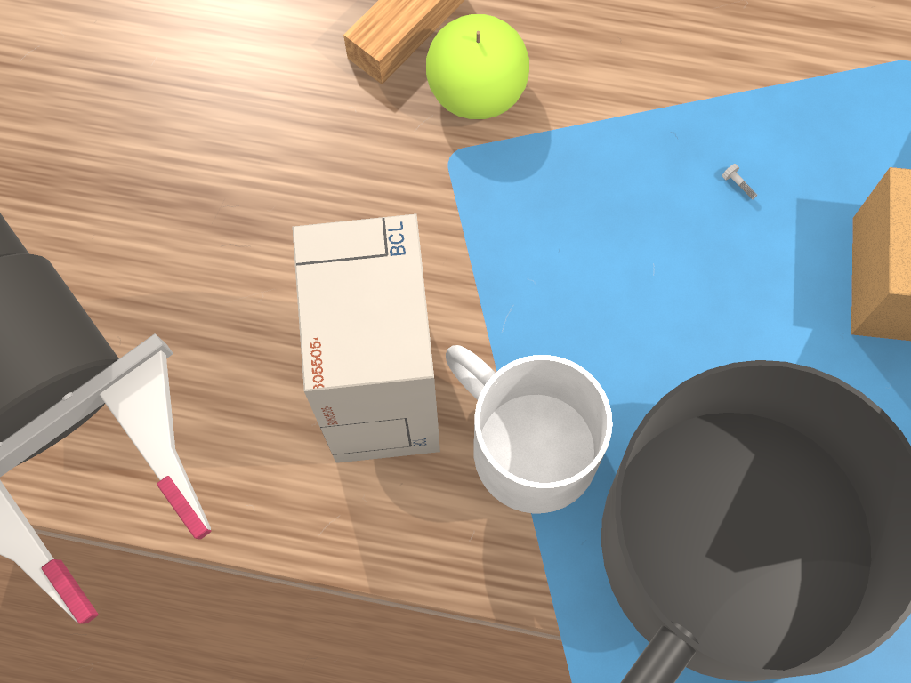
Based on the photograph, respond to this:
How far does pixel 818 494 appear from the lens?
29.68 inches

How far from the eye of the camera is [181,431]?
0.774 m

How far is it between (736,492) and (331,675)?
765 millimetres

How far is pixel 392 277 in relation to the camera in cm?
63.2

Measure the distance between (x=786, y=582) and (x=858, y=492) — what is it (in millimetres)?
72

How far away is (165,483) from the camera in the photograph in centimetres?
50.6

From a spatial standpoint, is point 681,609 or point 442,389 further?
point 442,389

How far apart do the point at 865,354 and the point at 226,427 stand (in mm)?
407

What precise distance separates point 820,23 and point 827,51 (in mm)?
22

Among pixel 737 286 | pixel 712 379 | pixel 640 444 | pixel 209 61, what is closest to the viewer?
pixel 712 379

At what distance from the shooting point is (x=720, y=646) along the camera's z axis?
0.726 meters

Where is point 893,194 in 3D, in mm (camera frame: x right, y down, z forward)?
(261, -88, 738)

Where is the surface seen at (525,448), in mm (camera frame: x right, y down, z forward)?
(43, 66, 764)

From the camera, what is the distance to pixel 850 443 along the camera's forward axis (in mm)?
727

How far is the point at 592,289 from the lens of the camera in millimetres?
801

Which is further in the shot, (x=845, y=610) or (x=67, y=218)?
(x=67, y=218)

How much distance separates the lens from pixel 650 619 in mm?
667
